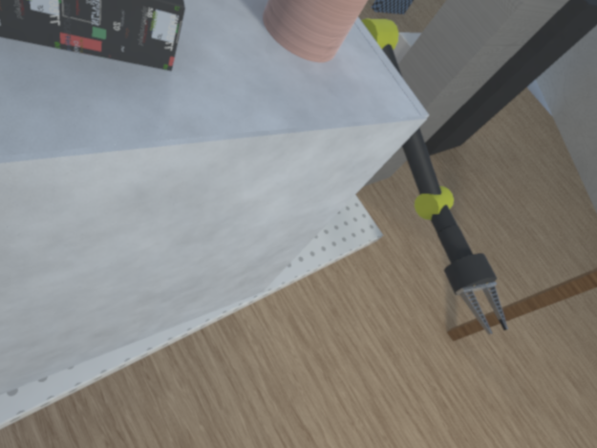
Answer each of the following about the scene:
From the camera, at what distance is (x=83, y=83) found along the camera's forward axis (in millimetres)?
217

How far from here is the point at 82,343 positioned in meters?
0.460

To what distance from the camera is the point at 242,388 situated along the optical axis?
4.362 ft

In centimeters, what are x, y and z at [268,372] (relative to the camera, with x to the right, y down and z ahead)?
(-10.5, 53.5, 139.6)

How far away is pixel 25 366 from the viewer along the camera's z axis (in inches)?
17.08

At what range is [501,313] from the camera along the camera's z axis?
72.2cm

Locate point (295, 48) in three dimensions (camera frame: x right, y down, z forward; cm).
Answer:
(-0.2, -14.2, 31.5)

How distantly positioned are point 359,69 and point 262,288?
1.380ft

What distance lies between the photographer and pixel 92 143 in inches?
7.88

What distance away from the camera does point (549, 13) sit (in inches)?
56.45

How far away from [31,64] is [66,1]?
0.038 metres

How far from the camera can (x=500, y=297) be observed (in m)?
2.155

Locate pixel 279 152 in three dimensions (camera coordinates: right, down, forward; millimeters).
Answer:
(-14, -52, 285)

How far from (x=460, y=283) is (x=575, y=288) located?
0.944 meters

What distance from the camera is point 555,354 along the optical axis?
2109 mm
